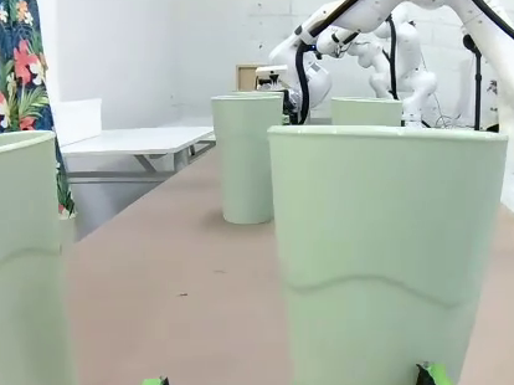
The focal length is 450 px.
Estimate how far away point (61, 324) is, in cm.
21.2
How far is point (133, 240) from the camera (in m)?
0.53
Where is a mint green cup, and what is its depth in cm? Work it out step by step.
Location: (245, 116)
Opposite edges: (247, 92), (247, 224)
Size in the image = 224 - 92 = 132 px
Physical size ~ 16.5 cm
Depth = focal length * physical size / size in the image = 450 * 16.5 / 132 = 56.2 cm
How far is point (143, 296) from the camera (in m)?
0.39
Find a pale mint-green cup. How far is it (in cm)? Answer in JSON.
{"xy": [386, 211], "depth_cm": 10.9}
